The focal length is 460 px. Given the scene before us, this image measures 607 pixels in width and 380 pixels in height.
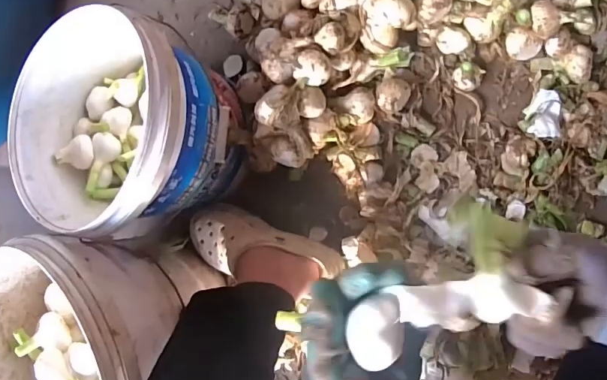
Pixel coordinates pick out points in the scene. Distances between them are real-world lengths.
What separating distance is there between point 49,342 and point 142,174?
0.30m

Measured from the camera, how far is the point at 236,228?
2.256 ft

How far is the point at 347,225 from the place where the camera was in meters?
0.71

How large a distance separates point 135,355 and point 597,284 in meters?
0.46

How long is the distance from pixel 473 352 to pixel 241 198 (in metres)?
0.42

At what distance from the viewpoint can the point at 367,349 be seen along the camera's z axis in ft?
0.95

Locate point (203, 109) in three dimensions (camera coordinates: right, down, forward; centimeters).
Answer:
(-13.1, -10.3, 58.5)

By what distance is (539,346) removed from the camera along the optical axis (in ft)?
0.90

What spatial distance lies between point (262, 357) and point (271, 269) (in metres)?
0.14

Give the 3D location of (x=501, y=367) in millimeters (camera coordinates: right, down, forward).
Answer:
(261, 243, 553)

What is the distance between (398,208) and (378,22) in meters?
0.27

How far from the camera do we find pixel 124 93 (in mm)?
656

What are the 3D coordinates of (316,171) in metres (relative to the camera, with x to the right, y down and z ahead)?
(0.020, -0.029, 0.712)

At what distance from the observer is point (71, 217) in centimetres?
57.5

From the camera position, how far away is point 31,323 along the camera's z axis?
63.0cm

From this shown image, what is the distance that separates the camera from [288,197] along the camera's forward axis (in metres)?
0.72

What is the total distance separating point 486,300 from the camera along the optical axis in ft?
0.89
